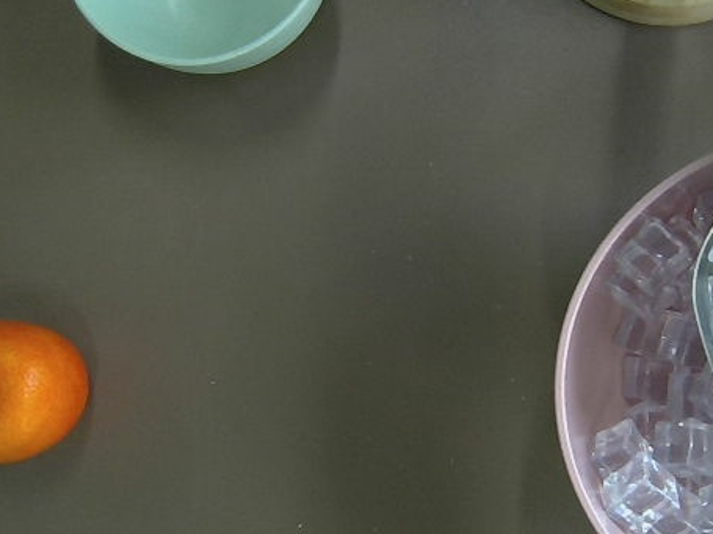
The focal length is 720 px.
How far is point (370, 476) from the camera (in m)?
0.379
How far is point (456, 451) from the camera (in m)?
0.375
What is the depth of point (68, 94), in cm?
40.1
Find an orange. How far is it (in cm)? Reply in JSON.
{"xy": [5, 384], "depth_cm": 34.5}
